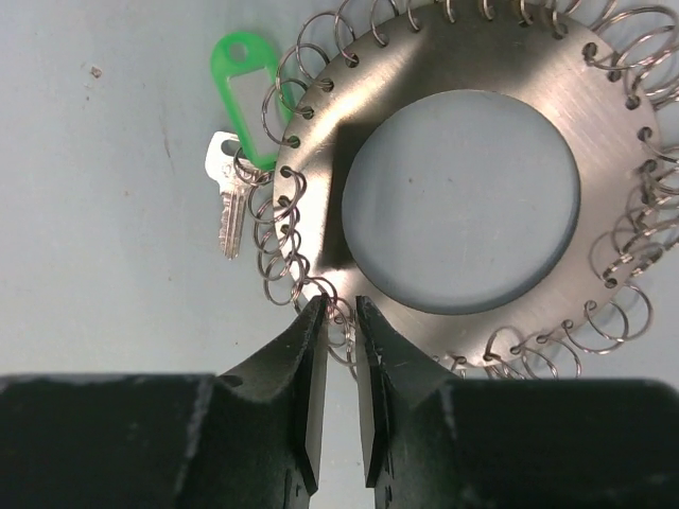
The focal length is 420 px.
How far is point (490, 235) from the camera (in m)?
0.159
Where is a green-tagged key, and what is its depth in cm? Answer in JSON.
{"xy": [244, 58], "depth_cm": 14.3}
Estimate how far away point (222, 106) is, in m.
0.153
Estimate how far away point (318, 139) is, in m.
0.152
